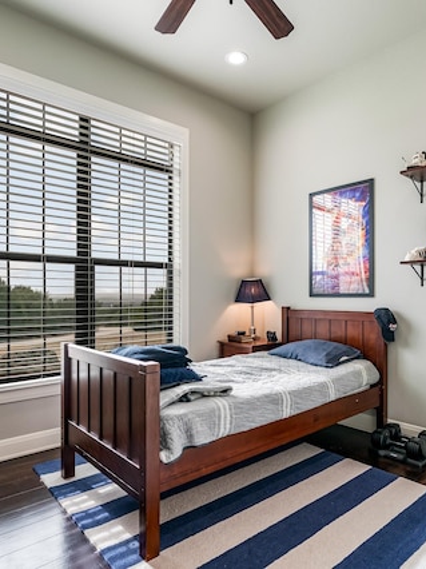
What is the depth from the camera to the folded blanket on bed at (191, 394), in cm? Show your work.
Edge pixels: (159, 400), (230, 385)
True size parallel to the image plane ≈ 36.7 cm
Apparent size = √((230 - 159)² + (400 - 385)²) = 73 px
Focal length ≈ 410 px
Depth = focal length · true size / apparent size = 410 · 36.7 / 73 = 206.1 cm
